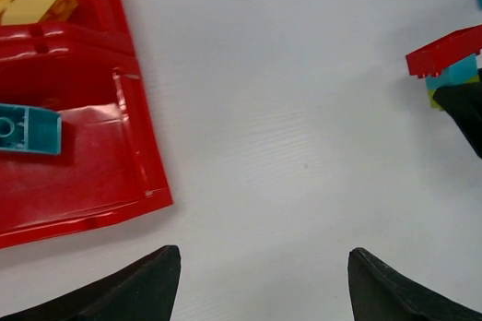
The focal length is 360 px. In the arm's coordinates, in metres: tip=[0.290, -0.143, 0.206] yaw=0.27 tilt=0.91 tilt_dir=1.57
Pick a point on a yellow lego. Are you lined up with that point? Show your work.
Yellow lego: pixel (40, 4)
Where the gripper would land, going straight down: (203, 229)
Offset right in the picture ≈ -0.120 m
Offset up in the picture ≈ 0.165 m
Picture right, in the arm's axes = (cos(yaw), sin(yaw)) = (cos(0.27), sin(0.27)) = (0.964, 0.267)
Picture up, in the arm's axes = (-sin(yaw), cos(yaw)) = (-0.267, 0.964)
Move = offset right · picture right + offset up · picture up = -0.120 · (0.964, 0.267) + 0.165 · (-0.267, 0.964) = (-0.160, 0.127) m
New position = tip + move = (0.290, -0.143) + (-0.160, 0.127) = (0.130, -0.016) m
Distance to move = √((-0.160)² + 0.127²) = 0.204 m
Lined up (within 0.02 m)? 0.204 ≥ 0.02, so no
